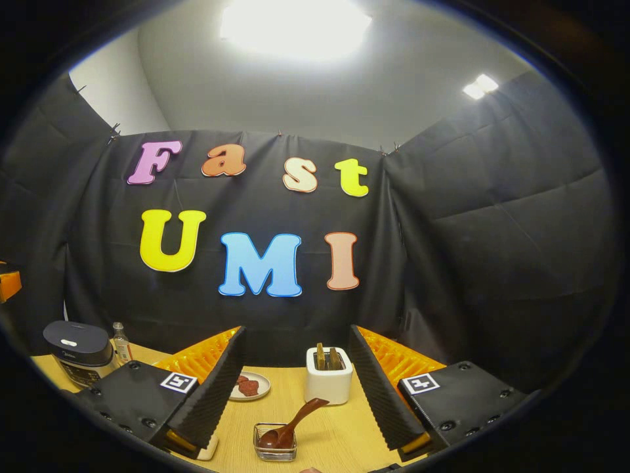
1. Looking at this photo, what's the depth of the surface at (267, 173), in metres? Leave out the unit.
1.127
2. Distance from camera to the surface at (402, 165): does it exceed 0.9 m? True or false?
True.
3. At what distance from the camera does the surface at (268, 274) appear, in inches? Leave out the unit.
35.9
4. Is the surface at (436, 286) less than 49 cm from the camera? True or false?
False.
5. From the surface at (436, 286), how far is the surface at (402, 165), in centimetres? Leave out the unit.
91.7
